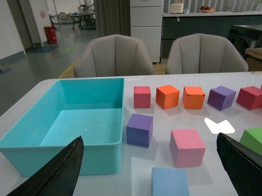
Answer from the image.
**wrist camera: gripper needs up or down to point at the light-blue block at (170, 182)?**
The answer is down.

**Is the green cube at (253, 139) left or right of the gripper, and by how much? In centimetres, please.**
Probably 26.5 centimetres to the right.

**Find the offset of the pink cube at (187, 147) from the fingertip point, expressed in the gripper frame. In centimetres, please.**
10.9 centimetres to the right, 18.6 centimetres down and 16.7 centimetres forward.

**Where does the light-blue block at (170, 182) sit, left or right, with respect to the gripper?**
I'm going with right.

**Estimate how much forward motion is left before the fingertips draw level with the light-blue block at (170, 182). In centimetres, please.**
It's 9.1 centimetres.

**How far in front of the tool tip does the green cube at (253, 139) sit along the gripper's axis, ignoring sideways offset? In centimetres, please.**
I'd say 19.1 centimetres.

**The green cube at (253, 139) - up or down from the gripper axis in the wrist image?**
Down, in the image.

